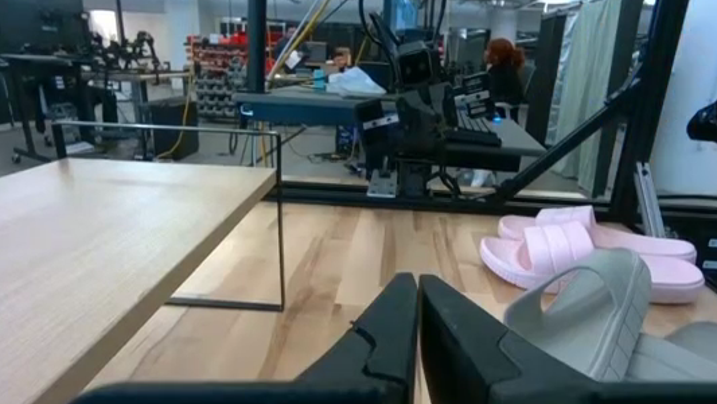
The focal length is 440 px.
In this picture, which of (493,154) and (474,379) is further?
(493,154)

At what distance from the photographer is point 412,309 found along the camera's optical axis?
3.25 inches

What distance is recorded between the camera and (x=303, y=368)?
36.2 cm

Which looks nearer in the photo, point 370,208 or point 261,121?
point 370,208

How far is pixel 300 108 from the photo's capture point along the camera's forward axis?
111.0 cm

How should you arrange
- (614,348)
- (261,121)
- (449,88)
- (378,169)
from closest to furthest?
(614,348) < (449,88) < (378,169) < (261,121)

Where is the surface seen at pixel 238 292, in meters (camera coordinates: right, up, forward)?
(-0.126, -0.096, 0.463)

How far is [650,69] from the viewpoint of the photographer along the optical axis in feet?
2.193

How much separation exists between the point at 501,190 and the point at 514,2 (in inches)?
138.78

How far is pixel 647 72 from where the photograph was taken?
67.0 cm

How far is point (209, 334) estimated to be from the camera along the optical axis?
399 mm

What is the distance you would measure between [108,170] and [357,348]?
361 mm

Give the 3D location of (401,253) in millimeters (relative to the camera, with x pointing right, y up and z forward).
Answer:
(56, -68, 564)

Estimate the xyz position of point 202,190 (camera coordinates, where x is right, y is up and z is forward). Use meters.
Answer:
(-0.116, 0.008, 0.331)

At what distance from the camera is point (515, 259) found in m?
0.516

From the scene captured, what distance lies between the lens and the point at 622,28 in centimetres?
285.4

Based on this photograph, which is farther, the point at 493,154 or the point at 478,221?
the point at 493,154

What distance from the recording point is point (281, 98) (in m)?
1.138

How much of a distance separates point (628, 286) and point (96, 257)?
33.9cm

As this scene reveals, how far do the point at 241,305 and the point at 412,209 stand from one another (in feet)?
1.201

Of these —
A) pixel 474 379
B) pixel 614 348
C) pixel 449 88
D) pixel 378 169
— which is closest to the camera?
pixel 474 379

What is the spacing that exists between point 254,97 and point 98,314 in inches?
41.22

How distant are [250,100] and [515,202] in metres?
0.734
